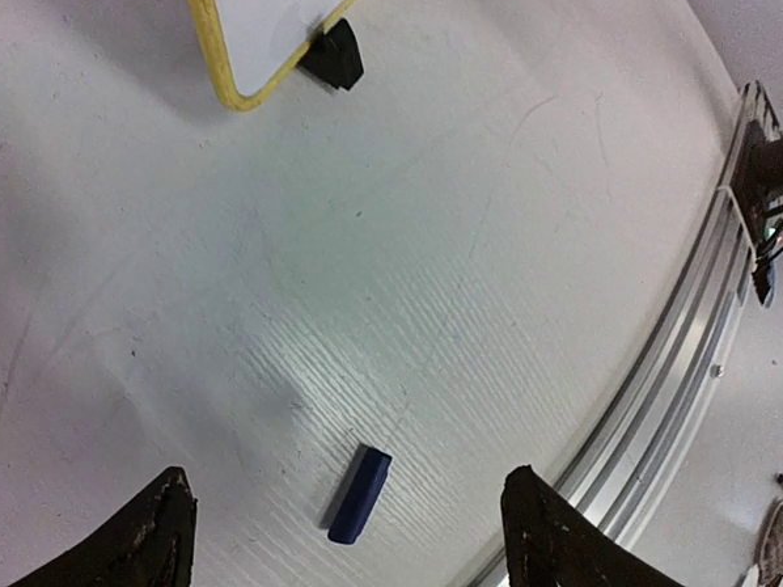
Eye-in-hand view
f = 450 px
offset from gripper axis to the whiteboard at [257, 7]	Left: 3.1 cm and up: 10.8 cm.
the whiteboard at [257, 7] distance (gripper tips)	14.1 cm.
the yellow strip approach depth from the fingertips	6.4 cm.
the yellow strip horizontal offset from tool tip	Left: 4.2 cm.
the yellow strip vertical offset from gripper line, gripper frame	Up: 10.1 cm.
